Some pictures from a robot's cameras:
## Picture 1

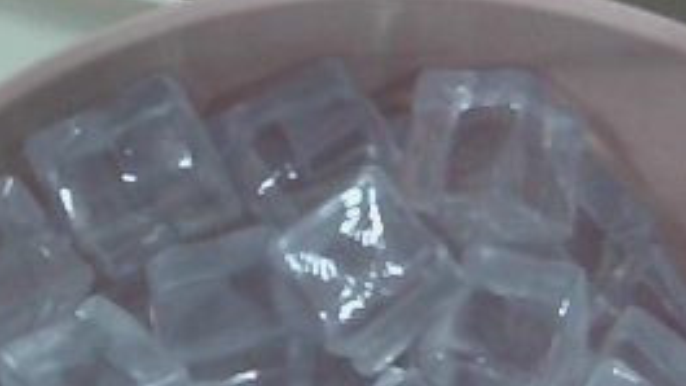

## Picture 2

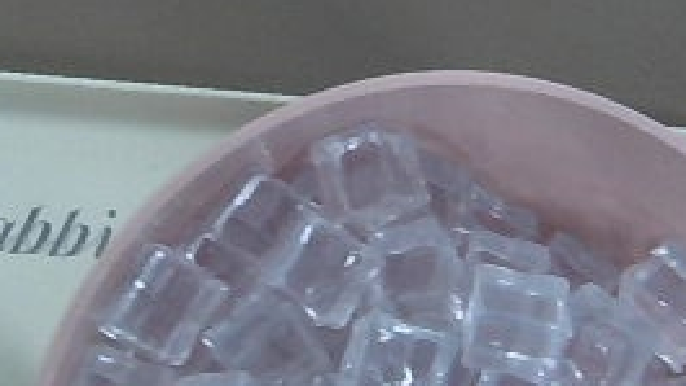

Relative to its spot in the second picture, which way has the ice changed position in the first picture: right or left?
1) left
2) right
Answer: 2)
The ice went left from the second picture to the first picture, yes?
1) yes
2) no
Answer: 2)
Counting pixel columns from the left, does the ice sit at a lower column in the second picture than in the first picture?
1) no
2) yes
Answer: 2)
